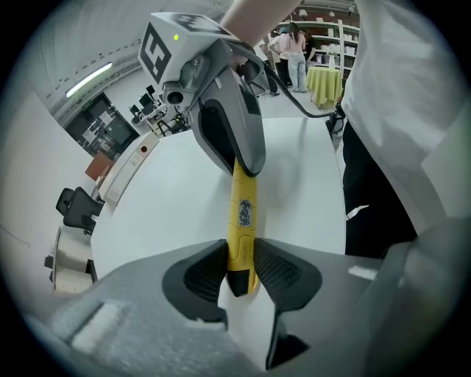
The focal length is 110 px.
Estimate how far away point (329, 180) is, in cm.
12.3
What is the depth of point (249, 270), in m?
0.101
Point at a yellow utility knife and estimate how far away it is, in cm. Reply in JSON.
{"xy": [243, 279], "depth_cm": 9.8}
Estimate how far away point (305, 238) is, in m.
0.100
